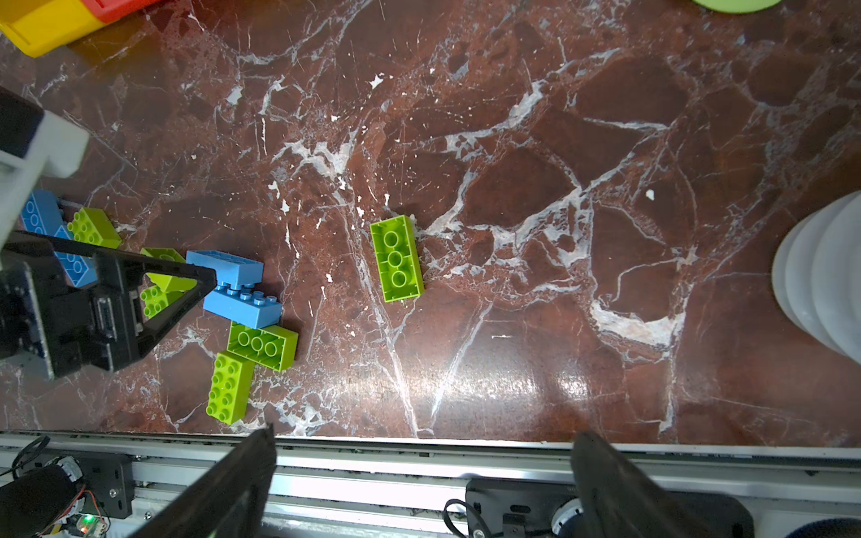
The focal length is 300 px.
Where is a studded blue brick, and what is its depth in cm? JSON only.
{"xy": [249, 309], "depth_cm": 28.2}
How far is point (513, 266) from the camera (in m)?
0.253
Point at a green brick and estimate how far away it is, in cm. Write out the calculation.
Position in the image: (396, 253)
Opposite edges: (389, 219), (404, 298)
Size in pixels = √((404 - 389)² + (298 - 219)²) = 80 px
True size ≈ 6.6 cm
Depth = focal length × true size / size in pixels = 300 × 6.6 / 80 = 24.8 cm
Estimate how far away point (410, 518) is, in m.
0.283
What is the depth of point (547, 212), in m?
0.245
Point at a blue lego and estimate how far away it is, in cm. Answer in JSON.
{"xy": [79, 266], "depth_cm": 35.6}
